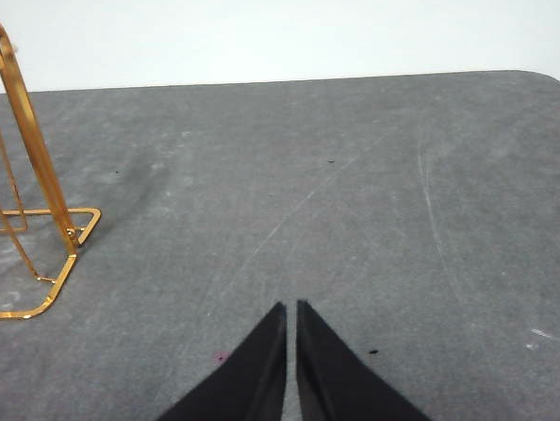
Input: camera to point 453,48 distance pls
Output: 68.6 centimeters
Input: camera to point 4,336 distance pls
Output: 27.3 centimeters
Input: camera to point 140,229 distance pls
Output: 36.5 centimeters
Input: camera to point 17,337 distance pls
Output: 27.2 centimeters
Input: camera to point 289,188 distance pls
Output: 41.3 centimeters
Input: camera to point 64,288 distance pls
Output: 30.8 centimeters
